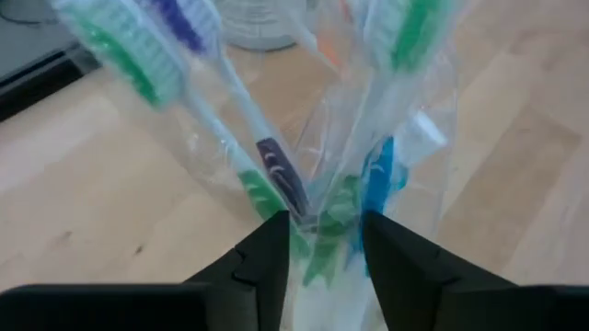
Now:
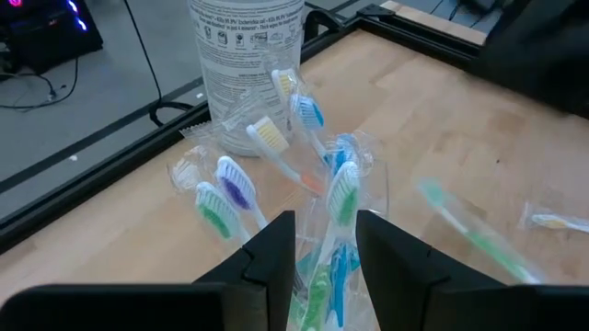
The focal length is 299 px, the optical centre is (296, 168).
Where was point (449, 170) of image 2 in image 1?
[524, 79]
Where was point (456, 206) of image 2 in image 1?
[531, 126]
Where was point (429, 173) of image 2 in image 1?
[495, 81]
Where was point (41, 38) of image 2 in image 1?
out of view
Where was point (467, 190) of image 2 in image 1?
[549, 106]
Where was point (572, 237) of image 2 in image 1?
out of view
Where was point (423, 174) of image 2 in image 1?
[487, 82]
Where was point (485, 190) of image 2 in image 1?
[575, 107]
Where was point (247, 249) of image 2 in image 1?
on the gripper
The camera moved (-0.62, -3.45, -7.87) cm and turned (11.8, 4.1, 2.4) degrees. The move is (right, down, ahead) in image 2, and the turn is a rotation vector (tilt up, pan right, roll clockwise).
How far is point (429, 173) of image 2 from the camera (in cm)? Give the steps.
Same point in image 1: (495, 81)
Lens distortion: small
With the camera's turn undone = (495, 81) rotated by (-11.8, -4.1, -2.4) degrees = (456, 140)
Parallax in y = 140 − 173 = -33 px
Pixels from centre = 140 − 168 = -28 px
Depth = (focal length × move down − pixels from centre × move ahead) / parallax = (299 × (-3.45) − (-28) × (-7.87)) / (-33) = (-1031.55 − 220.36) / (-33) = -1251.91 / (-33) = 37.9 cm
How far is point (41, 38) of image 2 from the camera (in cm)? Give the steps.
Same point in image 1: out of view, so can't triangulate
Depth by eye ≈ 184.9 cm
